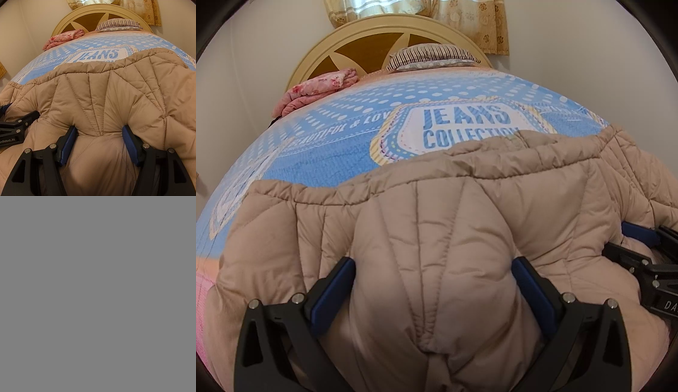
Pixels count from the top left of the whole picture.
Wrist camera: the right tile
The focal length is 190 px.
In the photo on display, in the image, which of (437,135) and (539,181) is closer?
(539,181)

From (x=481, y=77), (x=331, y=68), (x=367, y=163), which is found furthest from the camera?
(x=331, y=68)

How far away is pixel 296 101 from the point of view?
2.449 feet

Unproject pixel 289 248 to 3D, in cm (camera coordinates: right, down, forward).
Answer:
(-10.4, 3.2, 10.3)

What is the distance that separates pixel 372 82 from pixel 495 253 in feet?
3.316

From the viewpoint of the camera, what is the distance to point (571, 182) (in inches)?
3.92

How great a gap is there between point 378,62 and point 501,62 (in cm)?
107.3

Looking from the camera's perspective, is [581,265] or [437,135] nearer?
[581,265]

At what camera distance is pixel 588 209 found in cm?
9.9

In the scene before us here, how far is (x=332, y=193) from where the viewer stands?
0.129 meters

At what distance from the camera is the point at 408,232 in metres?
0.091

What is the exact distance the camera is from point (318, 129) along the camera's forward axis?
0.387m

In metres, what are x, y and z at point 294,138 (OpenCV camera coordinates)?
(-0.385, -0.188, 0.387)

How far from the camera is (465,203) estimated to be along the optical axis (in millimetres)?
100

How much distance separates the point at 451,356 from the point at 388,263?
0.054 m

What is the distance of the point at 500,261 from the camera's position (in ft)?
0.280
